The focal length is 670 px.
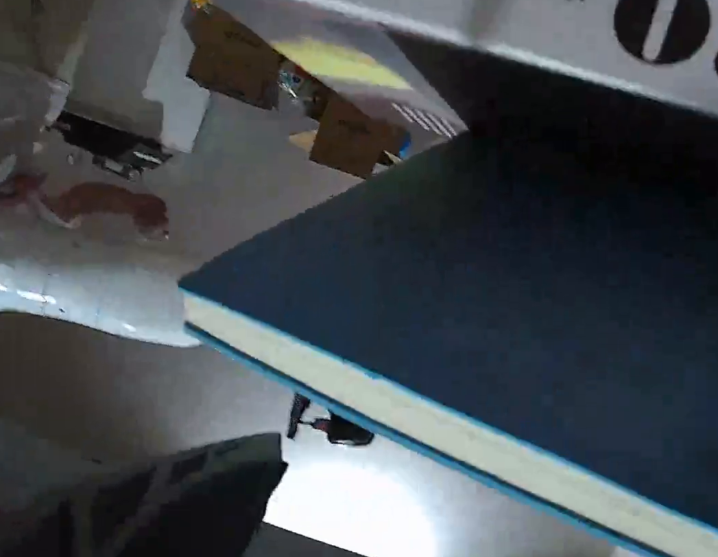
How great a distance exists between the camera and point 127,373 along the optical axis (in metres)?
4.510

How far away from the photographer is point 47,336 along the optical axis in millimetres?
4582

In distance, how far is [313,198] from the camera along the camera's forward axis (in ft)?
13.883

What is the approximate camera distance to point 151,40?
3607mm

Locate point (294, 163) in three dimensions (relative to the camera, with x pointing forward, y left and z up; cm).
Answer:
(423.4, 42.3, 70.8)

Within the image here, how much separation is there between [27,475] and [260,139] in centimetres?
362.5

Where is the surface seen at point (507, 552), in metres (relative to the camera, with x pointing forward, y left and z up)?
(4.227, -0.912, -1.798)

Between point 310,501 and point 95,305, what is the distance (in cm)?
402.1

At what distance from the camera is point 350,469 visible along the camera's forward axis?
4332 millimetres

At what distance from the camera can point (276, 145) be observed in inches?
167.03

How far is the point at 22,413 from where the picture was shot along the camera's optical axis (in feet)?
15.311

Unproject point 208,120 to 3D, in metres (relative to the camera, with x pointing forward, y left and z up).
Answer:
(4.300, 0.958, 0.973)

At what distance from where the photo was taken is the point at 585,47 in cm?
13.4

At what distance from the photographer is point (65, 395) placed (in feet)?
15.093
